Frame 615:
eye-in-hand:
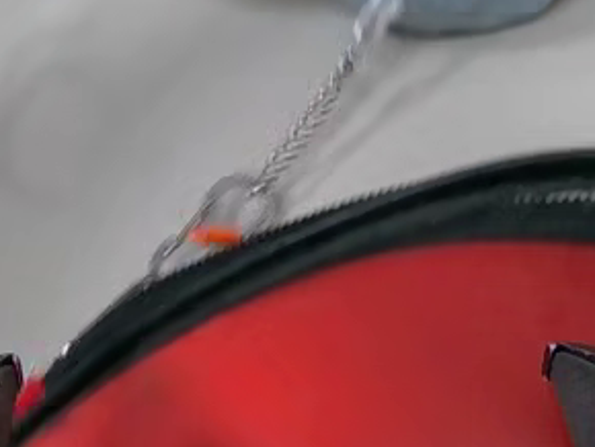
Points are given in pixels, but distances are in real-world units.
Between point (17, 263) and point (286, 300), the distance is 7.9 cm.
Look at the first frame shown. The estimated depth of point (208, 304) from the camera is 15.0 cm.
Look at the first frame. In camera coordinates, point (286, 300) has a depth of 14.4 cm.
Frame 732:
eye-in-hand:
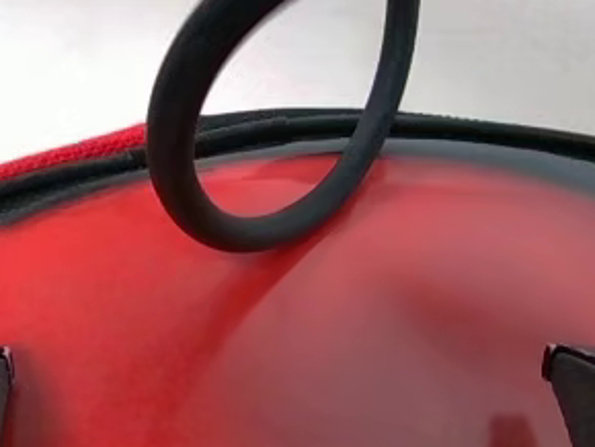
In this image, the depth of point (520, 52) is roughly 18.9 cm.
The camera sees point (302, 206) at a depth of 12.1 cm.
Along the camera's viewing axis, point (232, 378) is 10.6 cm out.
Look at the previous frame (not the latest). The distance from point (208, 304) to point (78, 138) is 8.7 cm.
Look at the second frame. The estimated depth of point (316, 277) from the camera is 11.7 cm.
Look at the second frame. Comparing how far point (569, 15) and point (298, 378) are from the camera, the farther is point (569, 15).
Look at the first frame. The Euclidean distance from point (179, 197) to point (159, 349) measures 5.6 cm.
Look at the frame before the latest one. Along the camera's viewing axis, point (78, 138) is 21.6 cm out.
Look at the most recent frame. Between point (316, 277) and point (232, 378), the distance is 2.1 cm.
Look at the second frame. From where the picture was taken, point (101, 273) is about 10.9 cm away.
